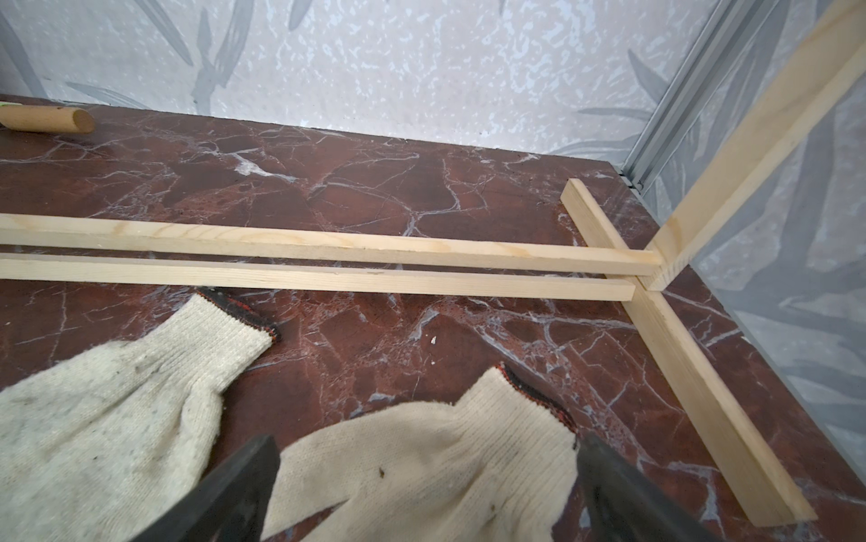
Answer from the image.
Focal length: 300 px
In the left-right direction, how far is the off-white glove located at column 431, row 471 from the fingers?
right 0.003 metres
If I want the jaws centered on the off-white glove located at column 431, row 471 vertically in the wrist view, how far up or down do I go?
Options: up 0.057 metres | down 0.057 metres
down 0.057 metres
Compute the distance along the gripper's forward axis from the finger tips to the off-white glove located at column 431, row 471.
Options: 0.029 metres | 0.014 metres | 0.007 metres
0.029 metres
